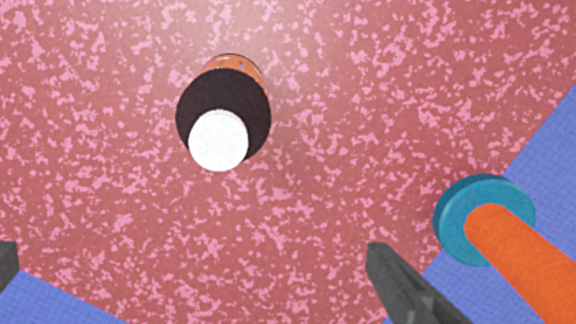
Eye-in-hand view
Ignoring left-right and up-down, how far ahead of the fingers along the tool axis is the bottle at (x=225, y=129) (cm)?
10.7 cm
